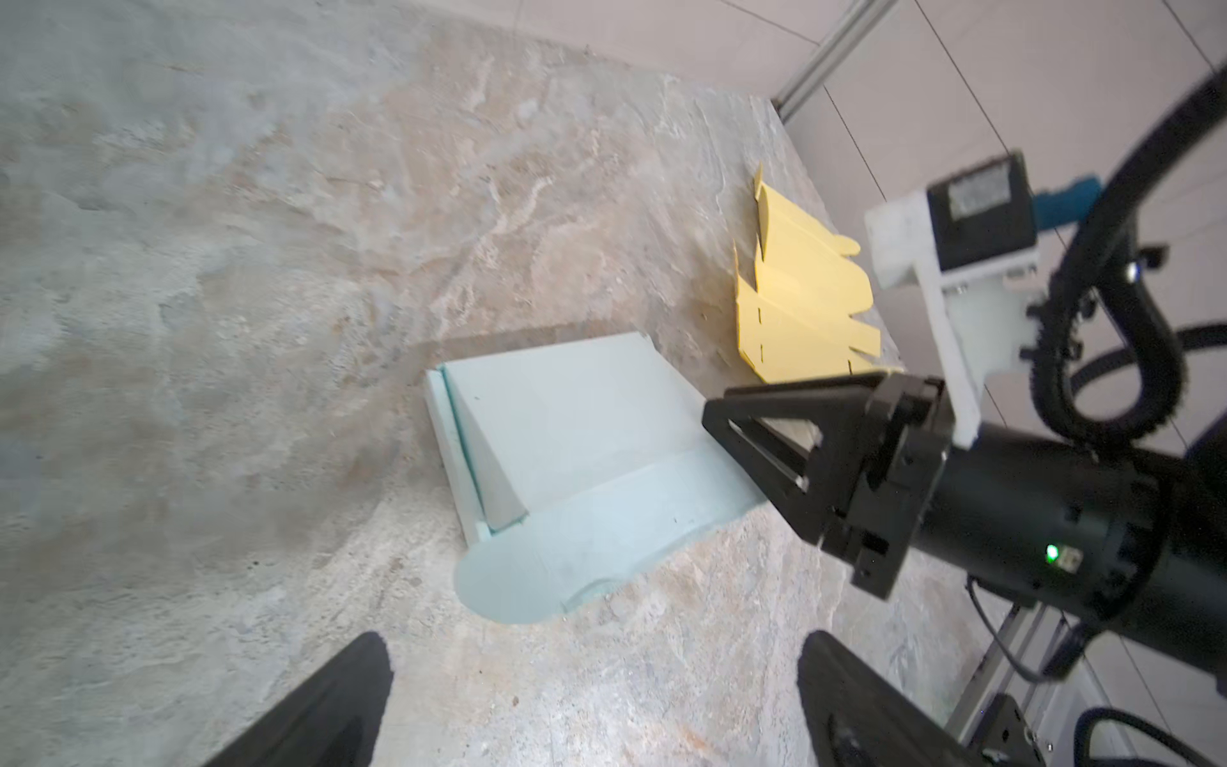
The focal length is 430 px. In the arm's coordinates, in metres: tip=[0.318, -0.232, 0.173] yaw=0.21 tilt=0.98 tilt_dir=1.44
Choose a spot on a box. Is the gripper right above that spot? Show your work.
Box: pixel (583, 426)
Where the gripper would land: (444, 637)
Error right in the picture: about 0.043 m
Error up in the picture: about 0.093 m
Picture right, in the arm's axes = (cos(yaw), sin(yaw)) = (cos(0.21), sin(0.21)) = (0.978, 0.208)
Picture up, in the arm's axes = (-sin(yaw), cos(yaw)) = (-0.208, 0.978)
Move = error right * picture right + error up * picture up = 0.043 * (0.978, 0.208) + 0.093 * (-0.208, 0.978) = (0.023, 0.100) m
Goal = tip + move = (0.318, -0.232) + (0.023, 0.100) = (0.341, -0.132) m
Distance to move = sqrt(0.023^2 + 0.100^2) = 0.103 m
Lined up (within 0.02 m)? 0.103 >= 0.02, so no
